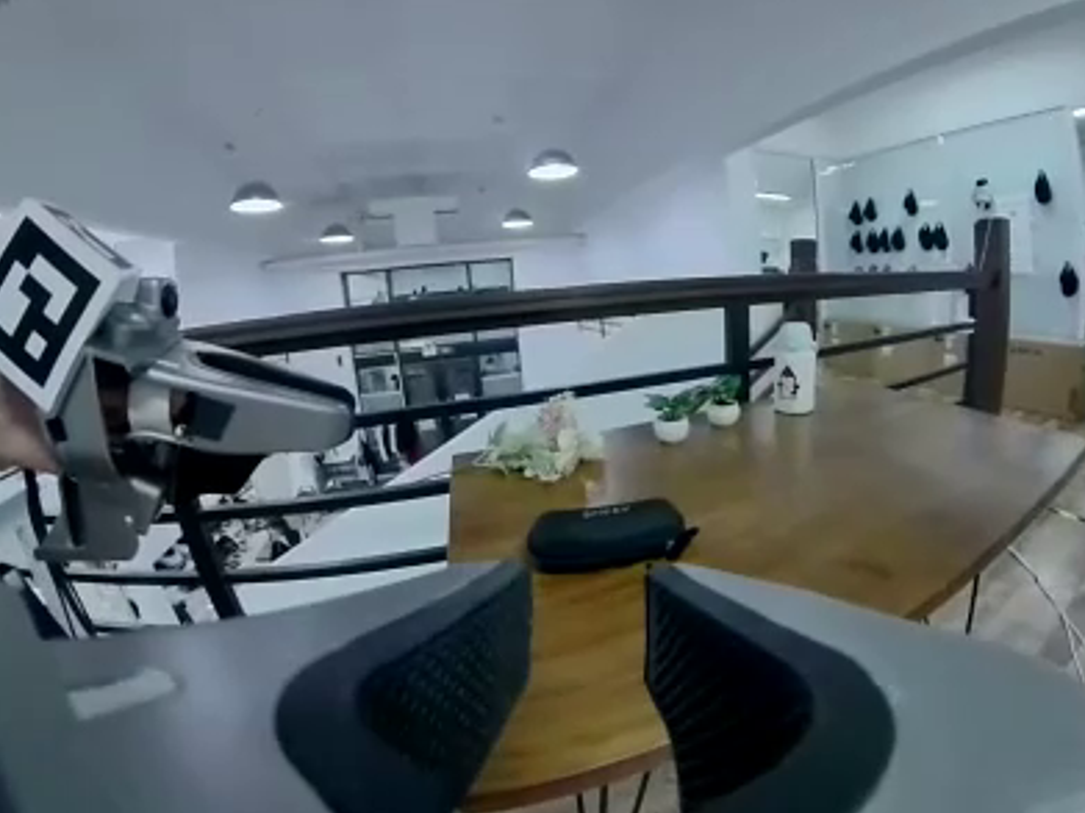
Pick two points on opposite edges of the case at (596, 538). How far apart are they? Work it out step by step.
Actual size ≈ 16.7 cm
Opposite edges: (527, 547), (690, 527)
Apparent size = √((690 − 527)² + (547 − 527)²) = 164 px
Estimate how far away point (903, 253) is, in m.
3.38
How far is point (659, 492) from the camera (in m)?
0.55
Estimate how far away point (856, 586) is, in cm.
32.2
